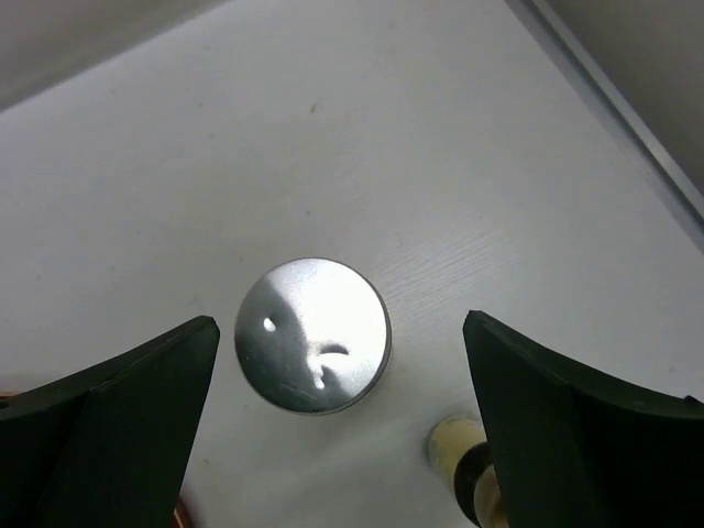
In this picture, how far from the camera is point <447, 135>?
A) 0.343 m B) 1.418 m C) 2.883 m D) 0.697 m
A) 0.343 m
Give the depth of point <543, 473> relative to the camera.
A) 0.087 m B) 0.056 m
A) 0.087 m
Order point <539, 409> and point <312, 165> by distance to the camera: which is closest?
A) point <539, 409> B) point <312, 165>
A) point <539, 409>
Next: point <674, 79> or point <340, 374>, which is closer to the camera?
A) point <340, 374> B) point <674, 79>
A) point <340, 374>
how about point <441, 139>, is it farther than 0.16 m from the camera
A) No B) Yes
B) Yes
